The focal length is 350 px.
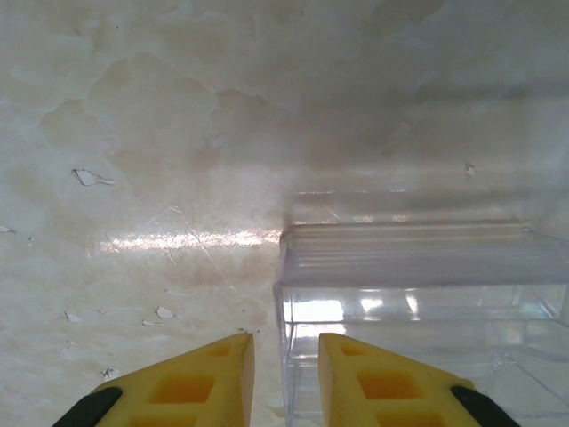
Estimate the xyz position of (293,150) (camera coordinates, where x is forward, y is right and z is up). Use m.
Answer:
(0.135, 0.004, 0.026)

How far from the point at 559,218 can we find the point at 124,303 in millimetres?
198

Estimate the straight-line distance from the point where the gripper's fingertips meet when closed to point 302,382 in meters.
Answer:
0.107

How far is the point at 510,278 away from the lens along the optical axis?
0.153 m

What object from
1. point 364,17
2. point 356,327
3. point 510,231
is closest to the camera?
point 364,17

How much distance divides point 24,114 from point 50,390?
157 millimetres

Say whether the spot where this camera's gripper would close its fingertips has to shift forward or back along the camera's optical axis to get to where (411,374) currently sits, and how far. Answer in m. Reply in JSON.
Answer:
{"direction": "back", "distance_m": 0.025}

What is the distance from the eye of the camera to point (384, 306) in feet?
0.533

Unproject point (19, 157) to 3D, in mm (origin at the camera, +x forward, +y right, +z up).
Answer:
(140, -107, 24)

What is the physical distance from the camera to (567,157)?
0.133m

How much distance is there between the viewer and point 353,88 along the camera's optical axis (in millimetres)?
125

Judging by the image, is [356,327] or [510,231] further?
[356,327]

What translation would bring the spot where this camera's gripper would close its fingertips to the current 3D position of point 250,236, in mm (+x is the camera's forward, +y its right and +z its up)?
(58, -15, 27)

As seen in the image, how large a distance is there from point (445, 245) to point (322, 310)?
6.3 centimetres

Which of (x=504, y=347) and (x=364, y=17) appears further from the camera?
(x=504, y=347)

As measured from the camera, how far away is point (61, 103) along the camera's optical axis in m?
0.130

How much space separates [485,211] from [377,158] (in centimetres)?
5.2

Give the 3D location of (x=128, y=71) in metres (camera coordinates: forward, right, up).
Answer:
(0.125, -0.056, 0.052)

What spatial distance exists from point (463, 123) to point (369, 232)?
5.5cm

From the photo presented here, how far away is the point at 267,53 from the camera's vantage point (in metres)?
0.121

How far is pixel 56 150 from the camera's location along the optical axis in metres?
0.138

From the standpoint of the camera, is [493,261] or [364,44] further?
[493,261]

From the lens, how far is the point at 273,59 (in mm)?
122

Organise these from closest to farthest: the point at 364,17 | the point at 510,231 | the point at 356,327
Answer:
the point at 364,17, the point at 510,231, the point at 356,327

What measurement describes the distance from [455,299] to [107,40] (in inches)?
6.93

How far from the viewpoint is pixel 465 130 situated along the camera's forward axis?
0.130m

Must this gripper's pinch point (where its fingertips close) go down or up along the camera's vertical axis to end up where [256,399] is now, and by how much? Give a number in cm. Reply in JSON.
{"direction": "down", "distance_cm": 6.8}
